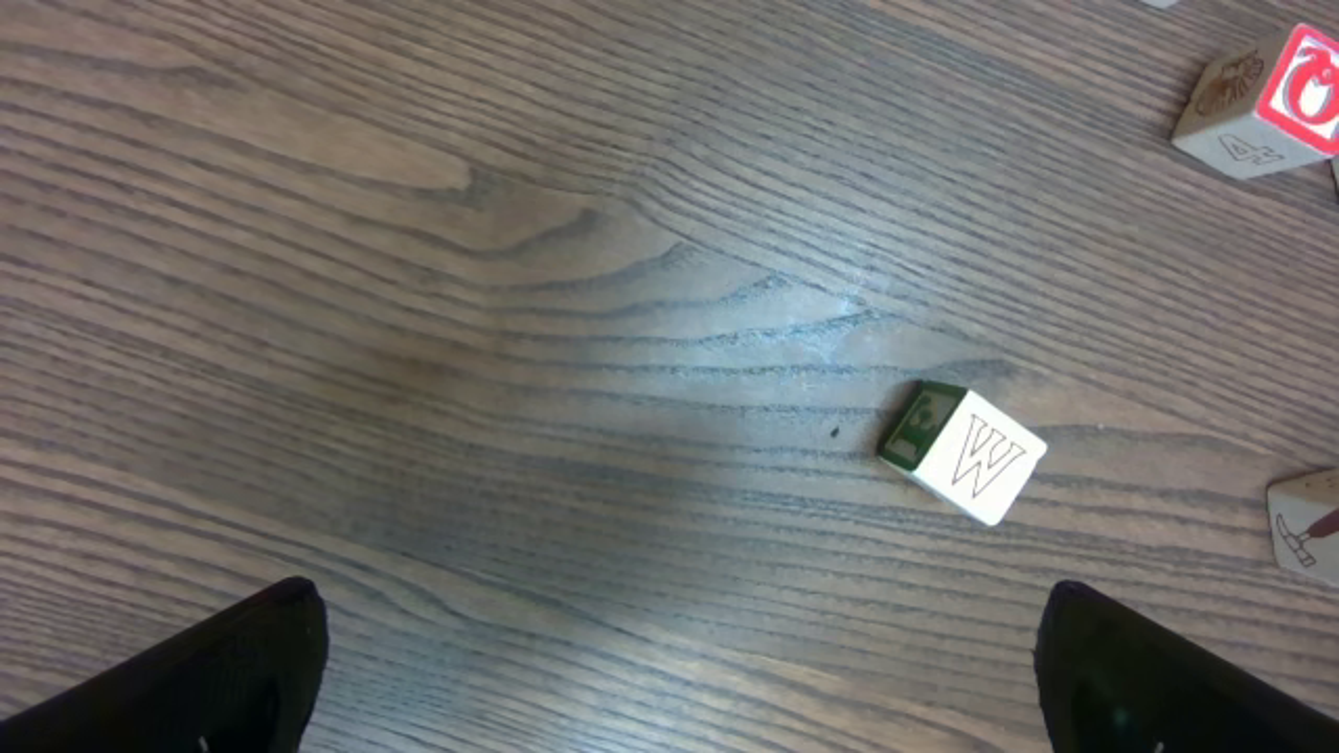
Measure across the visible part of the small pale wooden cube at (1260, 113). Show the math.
Real span ~ 3.9 cm
Opposite edges: (1244, 48), (1274, 170)
Apparent span = sqrt((1274 - 1244)**2 + (170 - 48)**2) = 126 px
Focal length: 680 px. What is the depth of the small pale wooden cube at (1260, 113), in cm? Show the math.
Distance = focal length * real span / apparent span = 680 * 3.9 / 126 = 21.0 cm
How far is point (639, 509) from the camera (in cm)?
21.8
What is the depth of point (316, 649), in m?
0.101
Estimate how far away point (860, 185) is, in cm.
21.8
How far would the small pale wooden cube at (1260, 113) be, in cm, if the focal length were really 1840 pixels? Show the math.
Distance = focal length * real span / apparent span = 1840 * 3.9 / 126 = 57.0 cm
